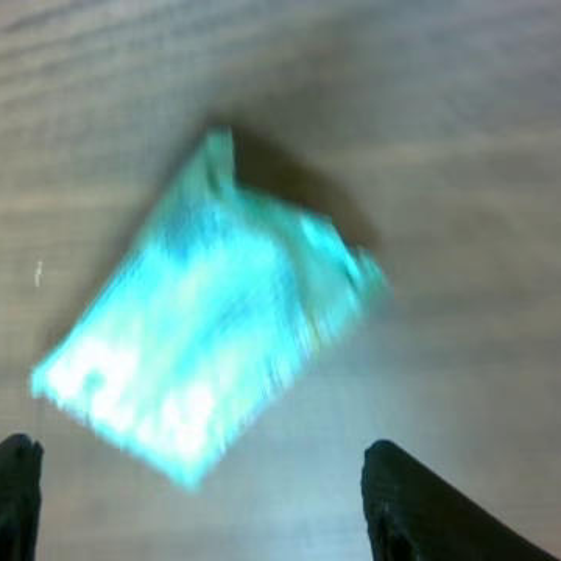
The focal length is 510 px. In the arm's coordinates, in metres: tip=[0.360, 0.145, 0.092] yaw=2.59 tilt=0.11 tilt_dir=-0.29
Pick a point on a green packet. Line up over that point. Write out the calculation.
Green packet: at (242, 287)
Spot straight below the gripper: (239, 296)
Error right in the picture ~ 0.002 m
Error up in the picture ~ 0.003 m
Picture right, in the arm's axes = (cos(yaw), sin(yaw)) = (cos(2.59), sin(2.59)) = (-0.852, 0.524)
Picture up, in the arm's axes = (-sin(yaw), cos(yaw)) = (-0.524, -0.852)
Move = error right * picture right + error up * picture up = 0.002 * (-0.852, 0.524) + 0.003 * (-0.524, -0.852) = (-0.003, -0.002) m
Goal = tip + move = (0.360, 0.145) + (-0.003, -0.002) = (0.357, 0.143) m
Distance to move = sqrt((-0.003)**2 + (-0.002)**2) = 0.004 m
Already lined up (within 0.02 m)? 0.004 < 0.02, so yes
